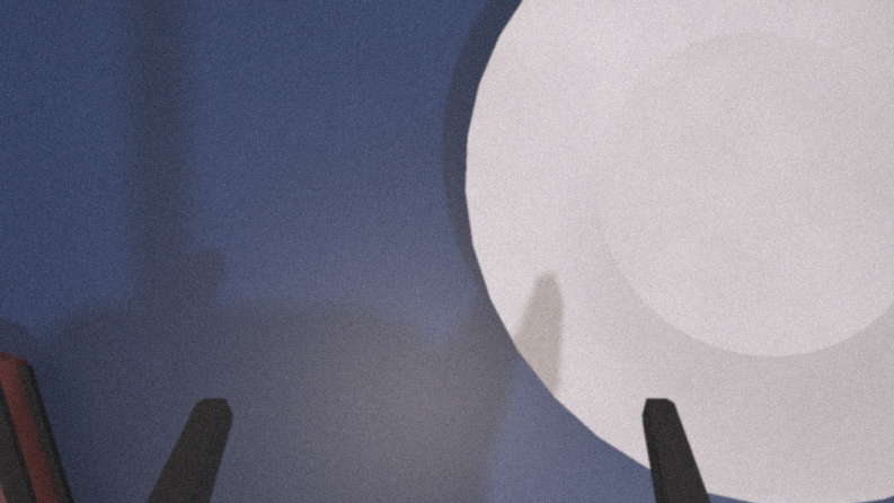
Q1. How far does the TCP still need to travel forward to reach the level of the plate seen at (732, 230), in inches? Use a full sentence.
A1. The remaining forward travel before the fingers are even with the plate seen at (732, 230) is 2.5 in.

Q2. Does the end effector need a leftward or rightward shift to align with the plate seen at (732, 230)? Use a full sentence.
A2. Aligning the TCP with the plate seen at (732, 230) requires a shift to the right.

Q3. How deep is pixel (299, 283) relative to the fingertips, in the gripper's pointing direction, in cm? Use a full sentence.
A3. The forward offset of pixel (299, 283) from the gripper's fingertips along the approach axis is 5.6 cm.

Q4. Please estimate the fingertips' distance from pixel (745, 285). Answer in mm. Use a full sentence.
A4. Measured from the fingertips, pixel (745, 285) is 94 mm away.

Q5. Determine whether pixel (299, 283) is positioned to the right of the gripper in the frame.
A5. No

